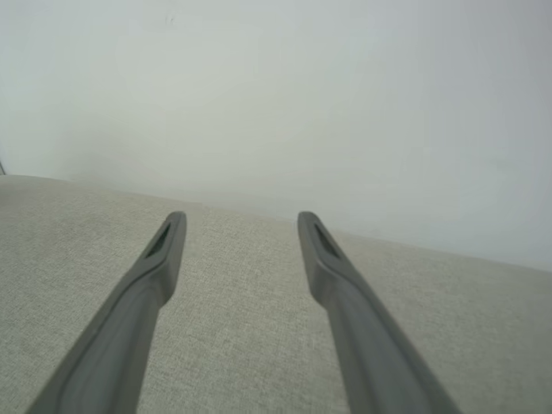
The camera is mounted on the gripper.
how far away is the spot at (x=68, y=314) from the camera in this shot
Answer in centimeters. Roughly 21.3 centimeters
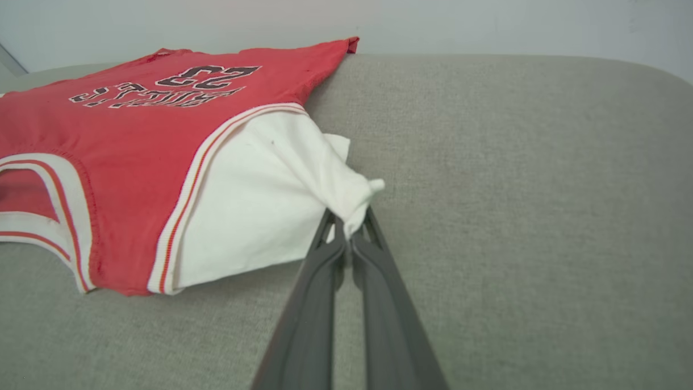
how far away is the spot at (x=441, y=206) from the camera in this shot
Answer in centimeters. Roughly 18.6 centimeters
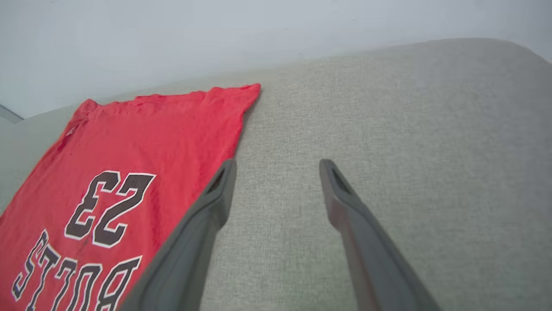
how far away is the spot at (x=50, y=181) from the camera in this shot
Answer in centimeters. Roughly 28.5 centimeters
